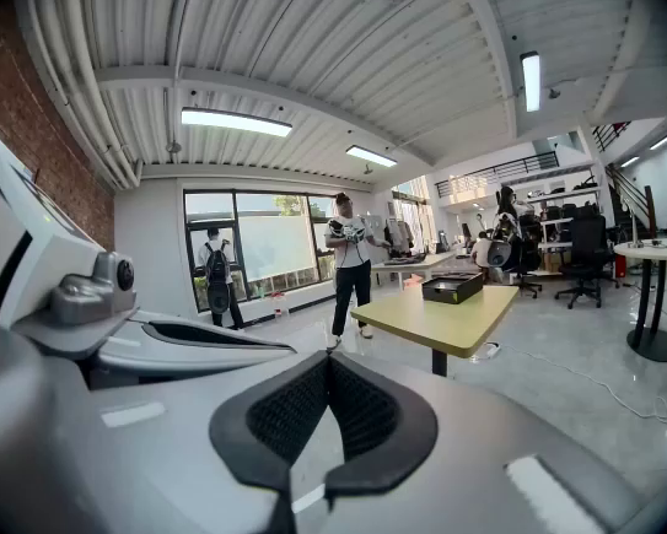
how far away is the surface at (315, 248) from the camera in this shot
Approximately 10.33 metres.
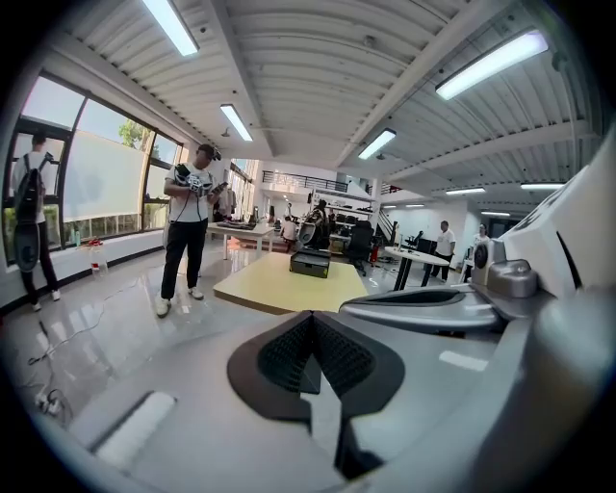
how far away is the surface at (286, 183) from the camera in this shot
Approximately 12.75 metres.
